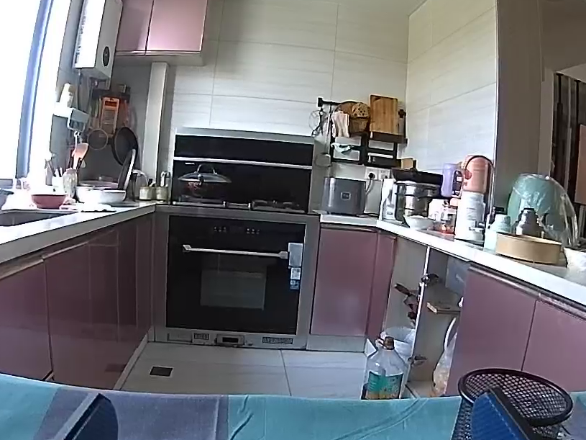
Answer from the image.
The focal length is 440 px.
**Question:** Can you estimate how wide the oven at pixel (239, 271) actually is?
**Answer:** ~2.7 feet

**Question:** Estimate the camera's range to the oven at pixel (239, 271).
**Answer:** ~7.8 feet

